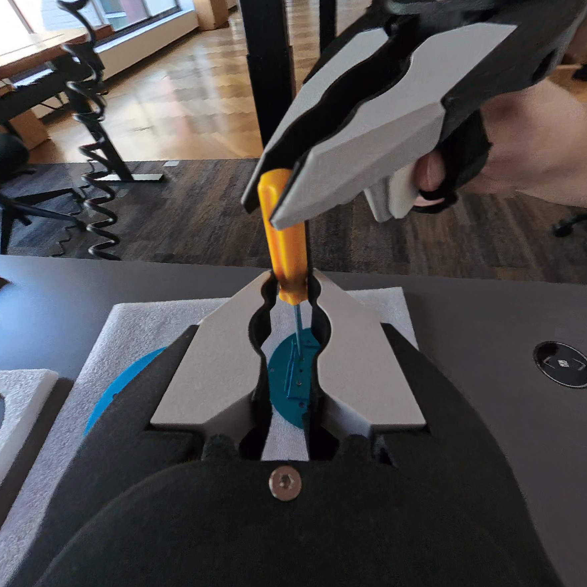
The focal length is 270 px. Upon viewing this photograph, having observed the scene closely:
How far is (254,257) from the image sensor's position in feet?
4.307

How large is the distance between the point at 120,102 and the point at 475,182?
4132mm

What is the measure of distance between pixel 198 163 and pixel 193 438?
227.5 centimetres

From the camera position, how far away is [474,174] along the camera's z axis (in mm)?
119

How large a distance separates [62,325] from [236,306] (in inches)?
10.43

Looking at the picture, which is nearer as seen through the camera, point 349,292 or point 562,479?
point 562,479

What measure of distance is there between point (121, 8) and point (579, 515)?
6.475 metres

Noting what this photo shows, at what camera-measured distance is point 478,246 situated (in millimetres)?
1205

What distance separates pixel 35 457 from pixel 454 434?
0.902ft

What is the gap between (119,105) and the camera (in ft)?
9.908

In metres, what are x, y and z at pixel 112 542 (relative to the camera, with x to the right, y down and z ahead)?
(-0.029, 0.040, 0.043)

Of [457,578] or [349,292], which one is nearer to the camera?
[457,578]

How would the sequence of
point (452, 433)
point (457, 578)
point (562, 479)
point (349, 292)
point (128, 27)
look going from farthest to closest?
point (128, 27) > point (349, 292) > point (562, 479) > point (452, 433) > point (457, 578)

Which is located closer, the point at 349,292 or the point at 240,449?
the point at 240,449

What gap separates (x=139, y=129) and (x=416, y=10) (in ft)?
10.372

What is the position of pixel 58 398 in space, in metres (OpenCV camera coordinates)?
(-0.193, 0.087, 0.220)

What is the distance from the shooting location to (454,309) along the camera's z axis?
0.740 ft

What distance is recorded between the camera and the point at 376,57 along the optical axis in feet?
0.366

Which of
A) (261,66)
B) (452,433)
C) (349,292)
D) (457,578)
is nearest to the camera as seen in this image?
(457,578)

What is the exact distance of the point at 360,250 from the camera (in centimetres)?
127.0

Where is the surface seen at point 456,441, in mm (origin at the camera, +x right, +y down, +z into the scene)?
(37, 33, 60)

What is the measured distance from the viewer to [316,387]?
7.2 cm

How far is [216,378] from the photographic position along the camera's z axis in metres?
0.075
